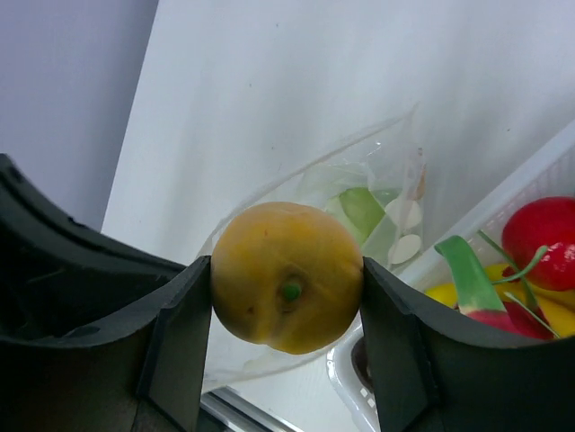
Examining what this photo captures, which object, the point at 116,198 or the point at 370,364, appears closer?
the point at 370,364

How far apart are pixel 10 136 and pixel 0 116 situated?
3.0cm

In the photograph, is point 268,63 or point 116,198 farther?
point 116,198

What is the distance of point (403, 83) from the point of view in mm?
415

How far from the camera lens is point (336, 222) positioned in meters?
0.134

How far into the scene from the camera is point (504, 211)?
0.285 meters

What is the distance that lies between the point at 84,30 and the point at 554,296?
732 millimetres

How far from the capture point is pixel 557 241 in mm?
260

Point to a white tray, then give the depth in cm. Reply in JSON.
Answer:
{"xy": [526, 185], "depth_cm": 26.8}

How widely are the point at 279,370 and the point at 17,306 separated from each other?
366 mm

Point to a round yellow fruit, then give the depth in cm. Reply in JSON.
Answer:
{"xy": [285, 270], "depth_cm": 11.8}

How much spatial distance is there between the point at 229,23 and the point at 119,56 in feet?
0.769

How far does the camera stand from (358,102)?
439 mm

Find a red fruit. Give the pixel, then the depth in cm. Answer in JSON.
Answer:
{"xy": [544, 238], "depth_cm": 26.4}

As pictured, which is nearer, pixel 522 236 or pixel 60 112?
pixel 522 236

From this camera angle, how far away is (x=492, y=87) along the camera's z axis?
372mm

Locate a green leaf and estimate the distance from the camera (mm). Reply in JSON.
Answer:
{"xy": [465, 261], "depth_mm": 253}

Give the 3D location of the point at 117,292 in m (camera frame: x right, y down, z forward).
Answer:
(-0.080, 0.034, 0.161)

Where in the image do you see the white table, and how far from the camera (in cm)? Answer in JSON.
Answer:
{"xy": [315, 81], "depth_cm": 46.8}

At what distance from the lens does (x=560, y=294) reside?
0.950 ft

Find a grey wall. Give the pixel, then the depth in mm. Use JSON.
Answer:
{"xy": [63, 91], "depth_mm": 571}

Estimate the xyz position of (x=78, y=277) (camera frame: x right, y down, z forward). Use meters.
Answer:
(-0.088, 0.024, 0.145)

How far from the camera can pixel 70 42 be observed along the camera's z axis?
1.837 feet
